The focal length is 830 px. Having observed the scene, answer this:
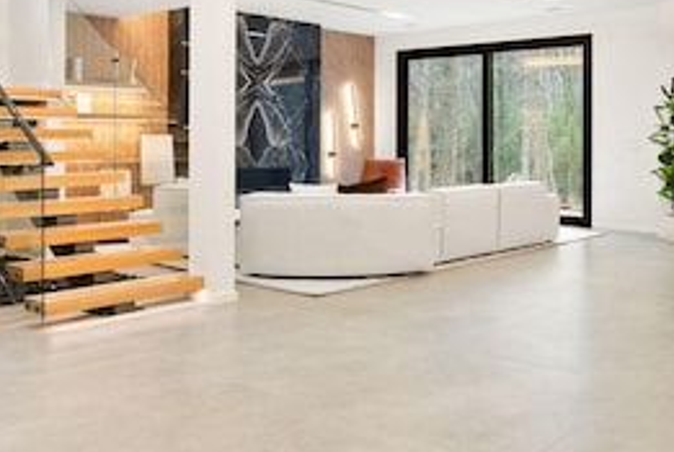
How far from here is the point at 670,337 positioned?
497cm

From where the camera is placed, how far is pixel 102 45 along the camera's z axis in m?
9.75

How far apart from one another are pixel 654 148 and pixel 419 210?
14.9 feet

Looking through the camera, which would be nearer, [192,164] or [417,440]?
[417,440]

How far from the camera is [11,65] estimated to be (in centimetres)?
1024

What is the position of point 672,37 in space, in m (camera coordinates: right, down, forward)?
(4.21, -2.35, 9.70)

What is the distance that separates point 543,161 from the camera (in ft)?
38.2

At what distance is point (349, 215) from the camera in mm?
7191

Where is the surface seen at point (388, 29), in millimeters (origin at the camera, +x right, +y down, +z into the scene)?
(826, -3064, 12603)

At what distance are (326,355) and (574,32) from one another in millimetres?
7823

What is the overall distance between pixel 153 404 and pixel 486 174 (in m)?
8.84

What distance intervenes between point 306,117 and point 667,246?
5569 mm

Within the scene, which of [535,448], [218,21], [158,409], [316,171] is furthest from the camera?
[316,171]

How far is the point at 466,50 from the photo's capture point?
12.2m

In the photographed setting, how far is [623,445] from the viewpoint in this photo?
3286mm

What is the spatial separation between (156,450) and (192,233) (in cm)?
327

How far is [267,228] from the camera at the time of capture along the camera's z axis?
7321mm

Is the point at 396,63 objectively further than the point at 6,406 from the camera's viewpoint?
Yes

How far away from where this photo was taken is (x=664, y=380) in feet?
13.4

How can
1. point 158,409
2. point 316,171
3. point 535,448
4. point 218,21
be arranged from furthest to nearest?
point 316,171 → point 218,21 → point 158,409 → point 535,448

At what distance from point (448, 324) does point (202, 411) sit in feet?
6.78

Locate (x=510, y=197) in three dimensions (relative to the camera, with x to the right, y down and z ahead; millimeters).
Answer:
(1865, -310, 8660)

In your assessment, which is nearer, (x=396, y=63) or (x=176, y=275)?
(x=176, y=275)
